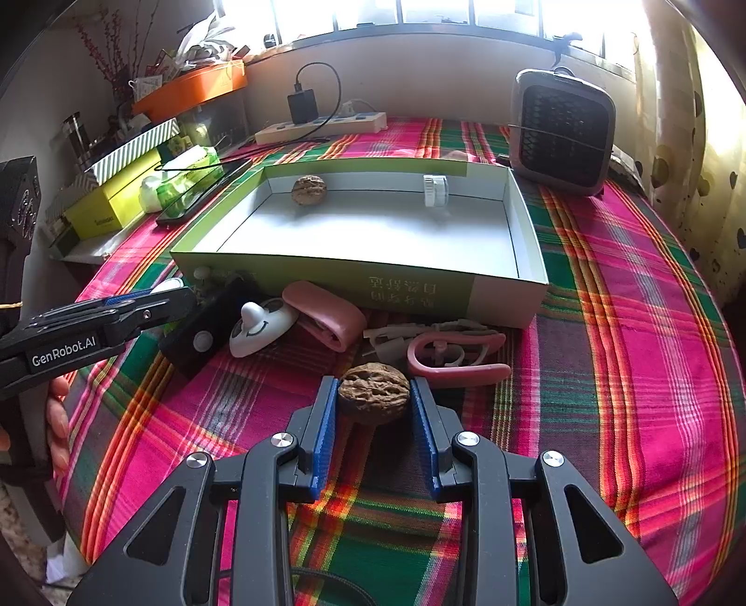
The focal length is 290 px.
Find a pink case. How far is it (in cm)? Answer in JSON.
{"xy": [330, 318], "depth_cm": 13.5}
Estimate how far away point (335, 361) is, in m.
0.145
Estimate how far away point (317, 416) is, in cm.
9.1
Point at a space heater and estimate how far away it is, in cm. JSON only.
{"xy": [563, 116], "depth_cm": 18.5}
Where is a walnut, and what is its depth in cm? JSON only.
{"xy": [374, 392], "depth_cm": 10.8}
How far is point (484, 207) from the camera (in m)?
0.222
